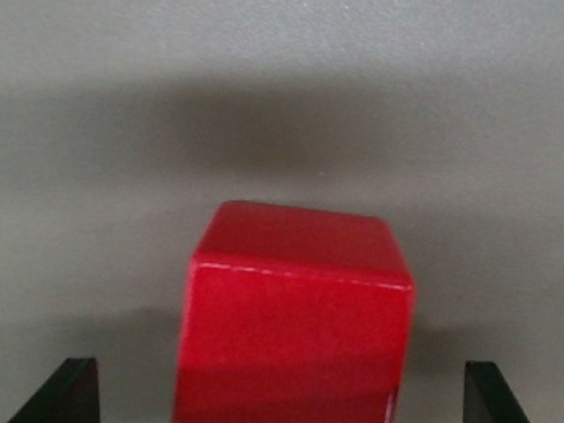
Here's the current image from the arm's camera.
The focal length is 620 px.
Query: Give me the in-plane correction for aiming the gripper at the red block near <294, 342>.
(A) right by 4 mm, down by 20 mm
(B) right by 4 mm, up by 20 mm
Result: (B)
